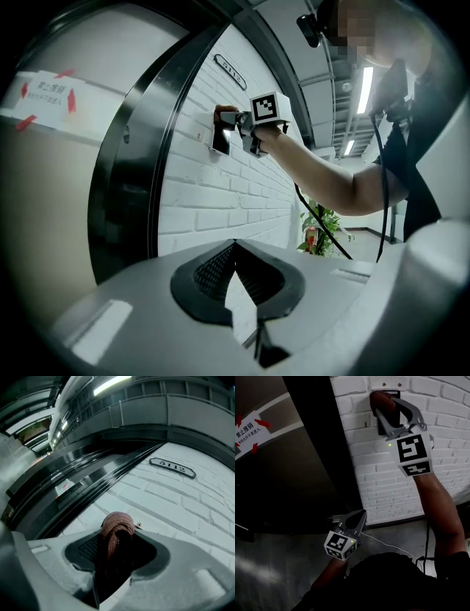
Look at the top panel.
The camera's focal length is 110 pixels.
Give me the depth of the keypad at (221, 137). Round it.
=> 13 inches from the camera.
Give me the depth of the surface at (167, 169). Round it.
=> 9 inches from the camera.
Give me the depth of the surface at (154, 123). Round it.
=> 7 inches from the camera.
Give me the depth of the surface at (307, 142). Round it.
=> 141 inches from the camera.
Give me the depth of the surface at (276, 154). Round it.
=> 10 inches from the camera.
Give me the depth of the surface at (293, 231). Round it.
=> 50 inches from the camera.
